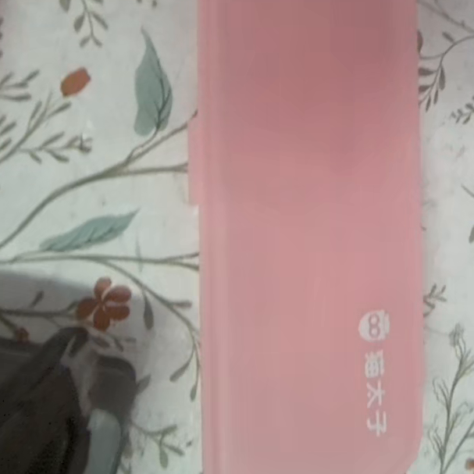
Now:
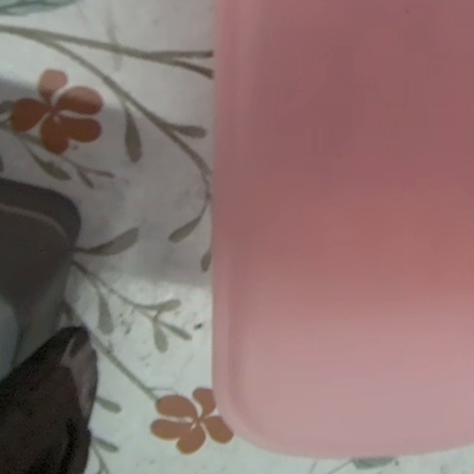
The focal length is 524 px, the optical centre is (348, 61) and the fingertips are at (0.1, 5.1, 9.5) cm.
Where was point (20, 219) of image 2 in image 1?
[86, 372]
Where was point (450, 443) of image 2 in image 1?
out of view
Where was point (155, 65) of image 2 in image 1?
[162, 267]
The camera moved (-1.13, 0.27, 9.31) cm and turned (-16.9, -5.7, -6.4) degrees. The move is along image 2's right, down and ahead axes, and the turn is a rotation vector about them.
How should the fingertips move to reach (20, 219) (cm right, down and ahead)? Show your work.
In image 1: (86, 372)
Lens distortion: small
Without the rotation = (86, 372) rotated by (16.9, 5.7, 6.4) degrees = (152, 159)
Parallax in x = 152 - 20 = 132 px
Pixels from centre = 152 - 348 = -196 px
Depth = (focal length * move right - pixels from centre * move ahead) / parallax = (524 * (-1.13) - (-196) * 9.31) / 132 = (-592.12 - (-1824.76)) / 132 = 1232.64 / 132 = 9.3 cm
Right of the camera: about -5.8 cm
Down from the camera: about 2.6 cm
From the fingertips = (right, down, depth) - fingertips = (-5.8, 2.6, 9.3) - (0.1, 5.1, 9.5) = (-5.9, -2.5, -0.2) cm
Between the fingers? no
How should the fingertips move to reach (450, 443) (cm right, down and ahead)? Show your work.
In image 1: out of view, so can't triangulate
Depth: about 11.4 cm
Right of the camera: about 2.2 cm
Down from the camera: about 7.8 cm
From the fingertips = (right, down, depth) - fingertips = (2.2, 7.8, 11.4) - (0.1, 5.1, 9.5) = (2.1, 2.7, 1.9) cm
Between the fingers? no
